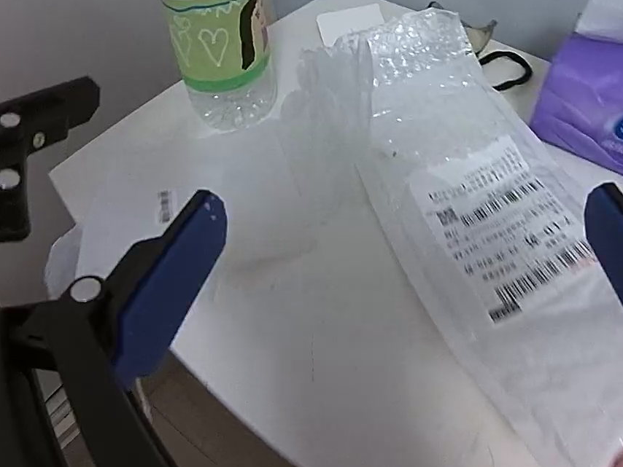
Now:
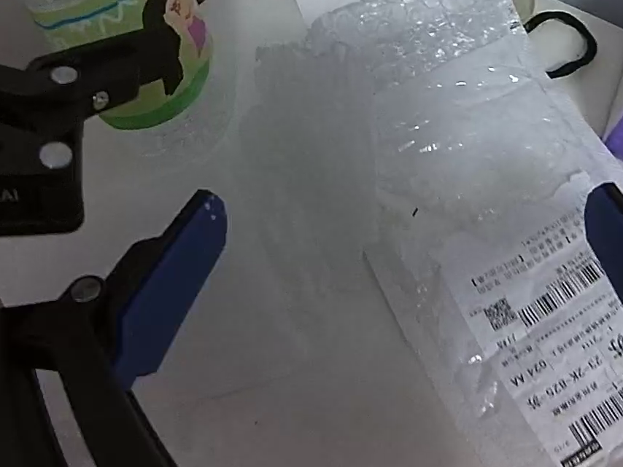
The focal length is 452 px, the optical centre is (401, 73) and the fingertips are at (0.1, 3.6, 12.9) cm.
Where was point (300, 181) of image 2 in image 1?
[320, 136]
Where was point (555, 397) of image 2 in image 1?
[484, 268]
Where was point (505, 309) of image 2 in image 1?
[450, 214]
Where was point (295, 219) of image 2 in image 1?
[315, 158]
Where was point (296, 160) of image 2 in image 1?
[318, 125]
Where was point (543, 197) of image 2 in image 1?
[480, 150]
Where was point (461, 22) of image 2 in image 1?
[432, 47]
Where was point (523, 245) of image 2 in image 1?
[465, 178]
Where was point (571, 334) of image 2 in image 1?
[496, 231]
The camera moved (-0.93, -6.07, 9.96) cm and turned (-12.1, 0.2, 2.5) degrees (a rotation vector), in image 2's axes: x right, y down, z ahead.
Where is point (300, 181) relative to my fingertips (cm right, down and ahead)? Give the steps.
Same point in image 1: (320, 136)
Lens distortion: small
Without the rotation = (320, 136) rotated by (12.1, -0.2, -2.5) degrees = (320, 44)
Disparity in y = 44 − 181 = -137 px
Pixels from centre = 44 − 73 = -29 px
Depth = (focal length × move down − pixels from centre × move ahead) / disparity = (452 × (-6.07) − (-29) × 9.96) / (-137) = (-2743.64 − (-288.84)) / (-137) = -2454.8 / (-137) = 17.9 cm
Right of the camera ≈ -4.2 cm
Down from the camera ≈ 4.4 cm
From the fingertips = (right, down, depth) − fingertips = (-4.2, 4.4, 17.9) − (0.1, 3.6, 12.9) = (-4.3, 0.8, 5.0) cm
Between the fingers? no
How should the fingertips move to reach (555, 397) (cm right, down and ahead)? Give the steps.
Same point in image 1: (484, 268)
Lens distortion: too large to triangulate
Depth by eye ≈ 11.6 cm
Right of the camera ≈ 5.2 cm
Down from the camera ≈ 10.9 cm
From the fingertips = (right, down, depth) − fingertips = (5.2, 10.9, 11.6) − (0.1, 3.6, 12.9) = (5.1, 7.3, -1.3) cm
Between the fingers? no
